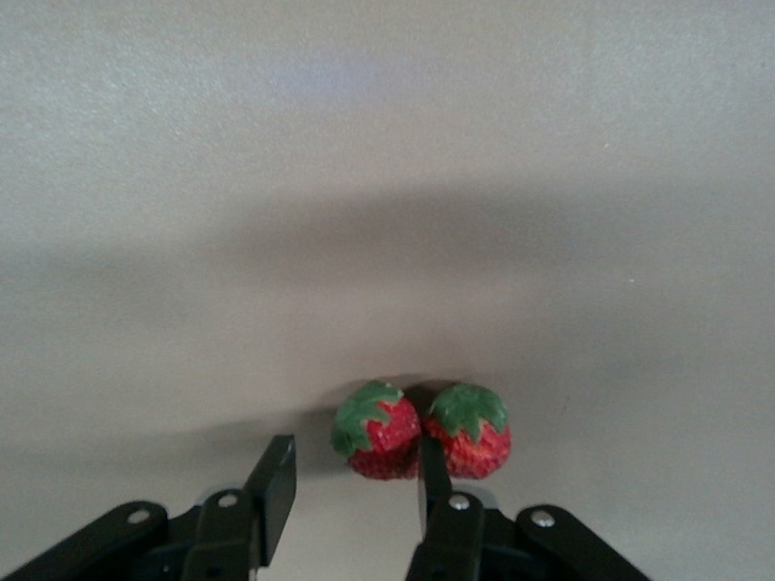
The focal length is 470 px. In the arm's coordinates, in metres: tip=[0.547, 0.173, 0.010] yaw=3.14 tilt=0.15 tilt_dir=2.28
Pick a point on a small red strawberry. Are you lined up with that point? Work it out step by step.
Small red strawberry: pixel (466, 420)
Going straight down, the gripper lands at: (359, 462)
Error right in the image: about 0.035 m
Error up in the image: about 0.020 m
Image right, in the arm's axes = (cos(yaw), sin(yaw)) = (cos(3.14), sin(3.14)) = (-1.000, 0.002)
Image up, in the arm's axes = (-sin(yaw), cos(yaw)) = (-0.002, -1.000)
Move = error right * image right + error up * image up = 0.035 * (-1.000, 0.002) + 0.020 * (-0.002, -1.000) = (-0.035, -0.020) m
Goal = tip + move = (0.547, 0.173) + (-0.035, -0.020) = (0.512, 0.153) m
Length of the move = sqrt((-0.035)^2 + (-0.020)^2) = 0.040 m
Lined up (within 0.02 m)? 0.040 >= 0.02, so no
